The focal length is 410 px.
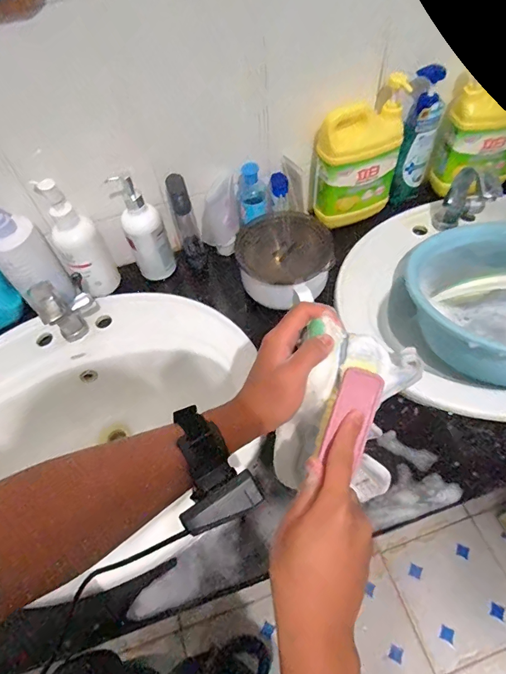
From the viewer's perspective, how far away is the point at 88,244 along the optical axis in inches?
25.88

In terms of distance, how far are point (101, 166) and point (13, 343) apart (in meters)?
0.33

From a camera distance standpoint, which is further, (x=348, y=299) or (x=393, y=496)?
(x=348, y=299)

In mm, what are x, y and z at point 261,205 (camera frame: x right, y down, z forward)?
(14, -233, 719)

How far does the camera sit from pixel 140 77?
1.918ft

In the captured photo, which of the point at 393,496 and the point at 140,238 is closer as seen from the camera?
the point at 393,496

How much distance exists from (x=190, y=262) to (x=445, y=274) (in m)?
0.46

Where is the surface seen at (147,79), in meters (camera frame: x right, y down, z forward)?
(-0.153, -0.373, 0.588)

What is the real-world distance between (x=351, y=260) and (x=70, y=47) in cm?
52.0

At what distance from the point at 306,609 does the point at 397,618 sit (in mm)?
1055

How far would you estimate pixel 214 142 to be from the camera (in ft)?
2.27

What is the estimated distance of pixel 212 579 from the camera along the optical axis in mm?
496

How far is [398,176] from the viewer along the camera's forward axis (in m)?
0.76

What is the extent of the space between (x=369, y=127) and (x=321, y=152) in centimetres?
8.4

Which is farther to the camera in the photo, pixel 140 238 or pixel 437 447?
pixel 140 238

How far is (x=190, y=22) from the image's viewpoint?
21.49 inches

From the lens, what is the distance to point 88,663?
439mm

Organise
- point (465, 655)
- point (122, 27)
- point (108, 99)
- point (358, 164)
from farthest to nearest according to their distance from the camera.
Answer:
point (465, 655), point (358, 164), point (108, 99), point (122, 27)

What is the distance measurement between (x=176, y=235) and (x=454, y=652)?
3.998ft

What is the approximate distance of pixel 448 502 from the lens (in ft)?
1.70

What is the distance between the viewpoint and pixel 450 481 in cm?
53.0

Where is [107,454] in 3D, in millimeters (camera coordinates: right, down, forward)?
(-117, 94, 325)

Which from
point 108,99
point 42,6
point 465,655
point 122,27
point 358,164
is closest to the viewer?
point 42,6
